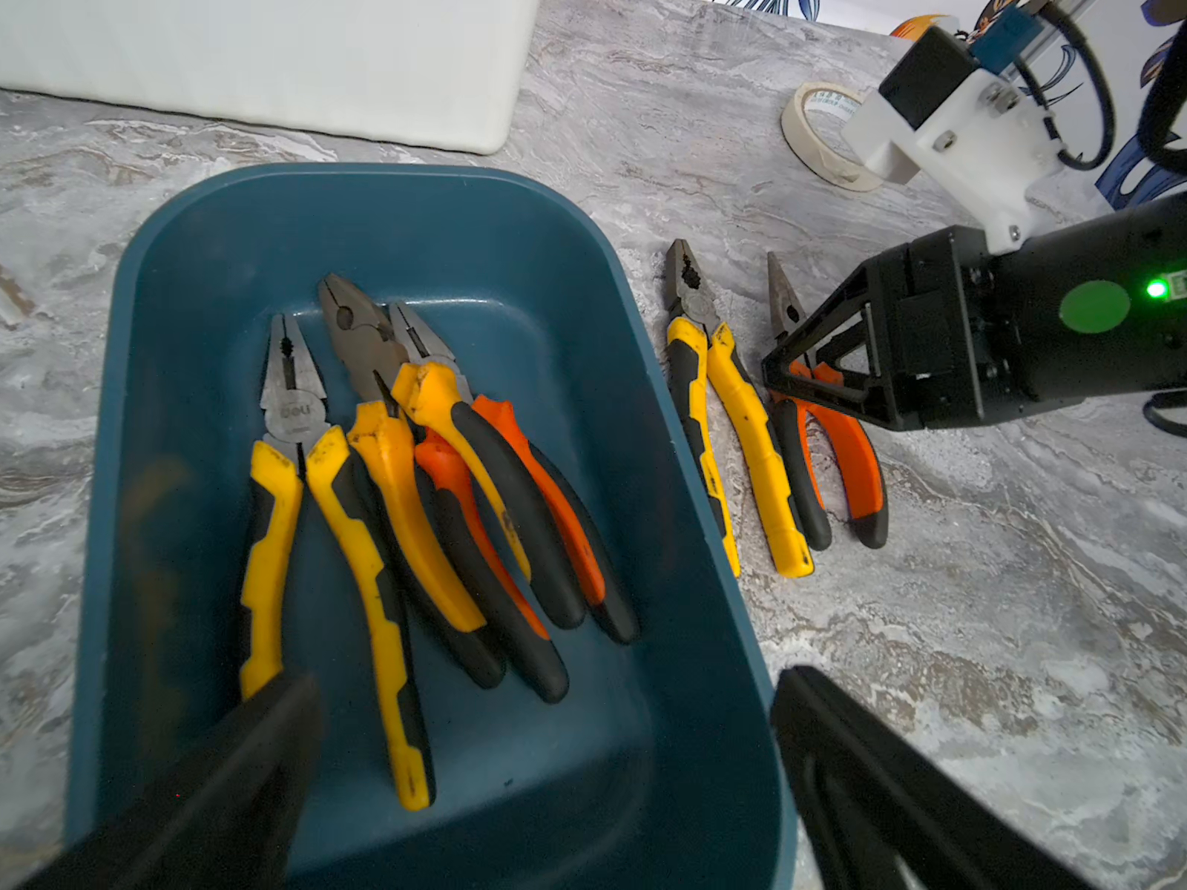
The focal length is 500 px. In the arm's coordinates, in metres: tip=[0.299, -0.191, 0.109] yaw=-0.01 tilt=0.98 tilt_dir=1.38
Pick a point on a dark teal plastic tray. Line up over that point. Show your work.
Dark teal plastic tray: pixel (626, 786)
Spot straight below the gripper: (480, 700)
Error right in the picture ≈ 0.052 m
Error up in the picture ≈ -0.025 m
Picture right, in the arm's axes = (cos(yaw), sin(yaw)) = (cos(-0.01), sin(-0.01)) = (1.000, -0.010)
Picture up, in the arm's axes = (-sin(yaw), cos(yaw)) = (0.010, 1.000)
Move = error right · picture right + error up · picture up = 0.052 · (1.000, -0.010) + (-0.025) · (0.010, 1.000) = (0.052, -0.026) m
Goal = tip + move = (0.299, -0.191) + (0.052, -0.026) = (0.351, -0.217) m
Length of the move = √(0.052² + (-0.026)²) = 0.058 m
Lined up before the move (within 0.02 m)? 0.058 ≥ 0.02, so no
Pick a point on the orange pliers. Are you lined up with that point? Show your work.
Orange pliers: pixel (858, 465)
Spot straight below the gripper: (480, 700)
Error right in the picture ≈ 0.179 m
Error up in the picture ≈ 0.097 m
Picture right, in the arm's axes = (cos(yaw), sin(yaw)) = (cos(-0.01), sin(-0.01)) = (1.000, -0.010)
Picture up, in the arm's axes = (-sin(yaw), cos(yaw)) = (0.010, 1.000)
Move = error right · picture right + error up · picture up = 0.179 · (1.000, -0.010) + 0.097 · (0.010, 1.000) = (0.180, 0.095) m
Goal = tip + move = (0.299, -0.191) + (0.180, 0.095) = (0.479, -0.096) m
Length of the move = √(0.180² + 0.095²) = 0.204 m
Lined up (within 0.02 m)? 0.204 ≥ 0.02, so no
